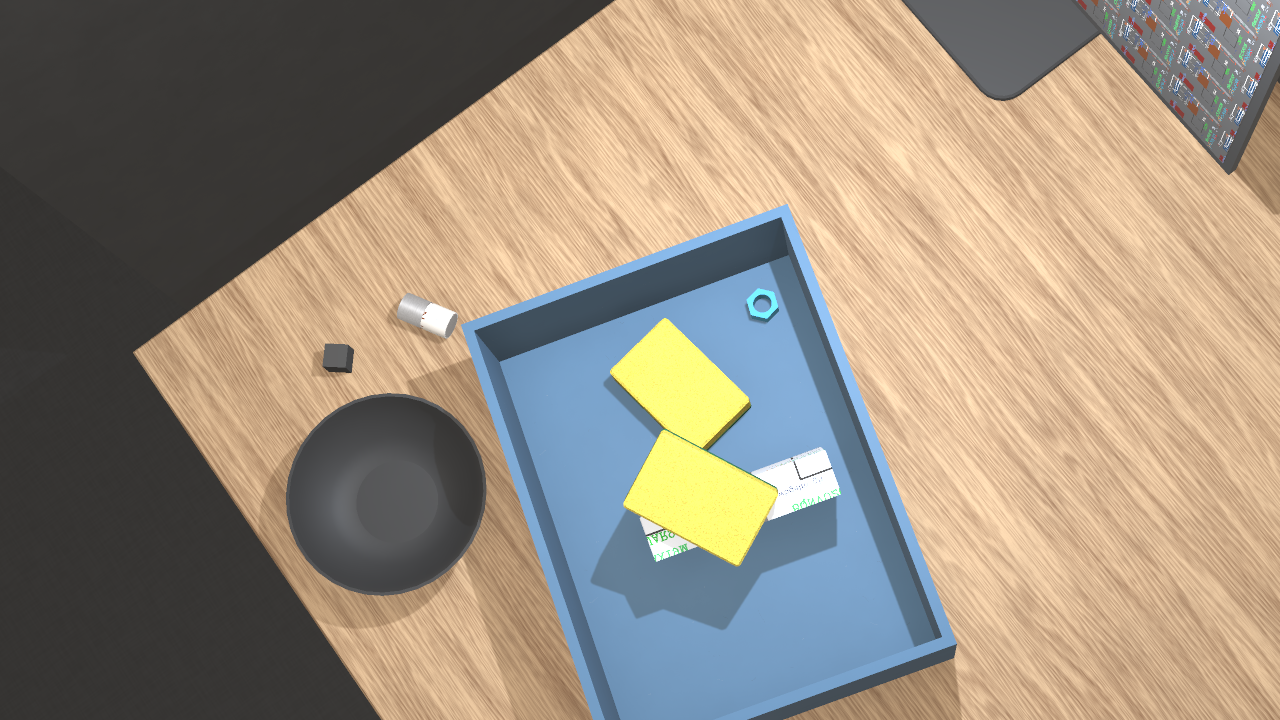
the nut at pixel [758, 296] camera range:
1.9 m
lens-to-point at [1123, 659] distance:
1.8 m
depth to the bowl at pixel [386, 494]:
1.9 m
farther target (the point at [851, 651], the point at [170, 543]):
the point at [170, 543]
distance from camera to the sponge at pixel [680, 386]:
1.9 m
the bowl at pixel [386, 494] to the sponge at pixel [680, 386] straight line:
0.3 m
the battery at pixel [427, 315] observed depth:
1.9 m
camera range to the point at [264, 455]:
2.0 m
